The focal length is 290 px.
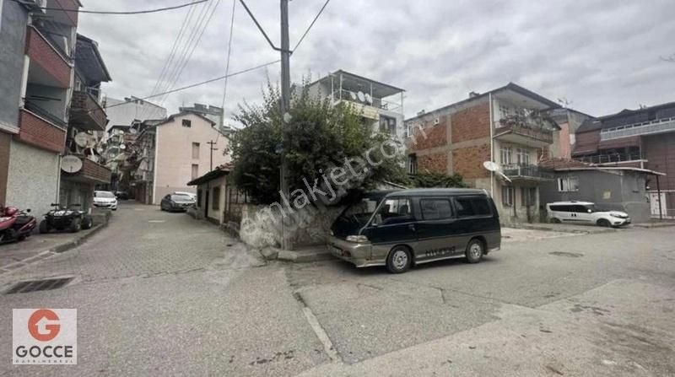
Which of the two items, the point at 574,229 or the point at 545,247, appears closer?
the point at 545,247

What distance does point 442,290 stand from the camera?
5.54 metres

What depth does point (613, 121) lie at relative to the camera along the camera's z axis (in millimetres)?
32562

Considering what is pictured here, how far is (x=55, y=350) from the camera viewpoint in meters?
3.18

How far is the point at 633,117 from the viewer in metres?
31.2

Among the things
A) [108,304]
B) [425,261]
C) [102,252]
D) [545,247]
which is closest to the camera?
[108,304]

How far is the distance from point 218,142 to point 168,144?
5453 mm

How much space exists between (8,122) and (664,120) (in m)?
46.2

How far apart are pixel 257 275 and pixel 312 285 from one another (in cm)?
148

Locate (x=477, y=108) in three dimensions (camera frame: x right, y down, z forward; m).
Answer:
(10.37, -5.95, 21.84)

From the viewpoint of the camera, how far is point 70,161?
490 inches

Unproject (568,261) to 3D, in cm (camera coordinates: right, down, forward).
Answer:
(650, 207, 828)

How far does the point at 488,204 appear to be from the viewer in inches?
338

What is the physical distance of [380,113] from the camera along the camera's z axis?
1059 inches

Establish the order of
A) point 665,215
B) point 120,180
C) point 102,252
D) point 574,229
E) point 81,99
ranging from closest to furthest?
point 102,252 < point 81,99 < point 574,229 < point 665,215 < point 120,180

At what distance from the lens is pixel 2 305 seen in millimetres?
4512

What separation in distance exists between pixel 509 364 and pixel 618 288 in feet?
15.7

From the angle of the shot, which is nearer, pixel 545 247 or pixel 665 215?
pixel 545 247

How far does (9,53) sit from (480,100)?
24394mm

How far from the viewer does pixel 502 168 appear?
21.1 metres

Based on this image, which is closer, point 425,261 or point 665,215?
point 425,261

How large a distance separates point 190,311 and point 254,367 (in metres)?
1.99

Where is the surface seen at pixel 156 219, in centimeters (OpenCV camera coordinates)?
(-1129, 195, 1834)
